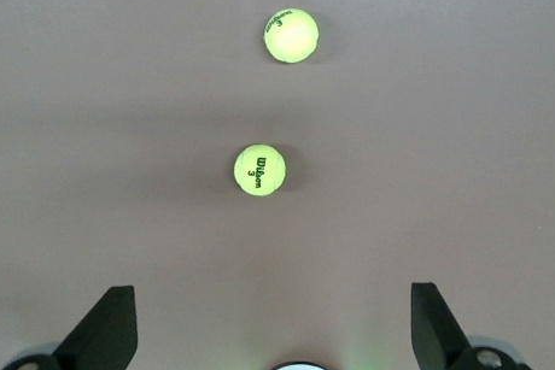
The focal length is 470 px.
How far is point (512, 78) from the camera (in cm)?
63.3
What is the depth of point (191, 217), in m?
0.684
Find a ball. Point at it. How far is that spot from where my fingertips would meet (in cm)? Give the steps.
Where the fingertips would meet: pixel (273, 292), depth ≈ 16.4 cm
Ball: pixel (292, 29), depth ≈ 57.1 cm
Forward = object depth - fingertip depth = 57.1 - 16.4 = 40.7 cm
Right of the fingertips ≈ -0.4 cm
Down from the fingertips ≈ -17.3 cm
Distance = √(forward² + right² + down²) = √(40.7² + (-0.4)² + (-17.3)²) = 44.2 cm
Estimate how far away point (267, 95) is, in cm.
64.5
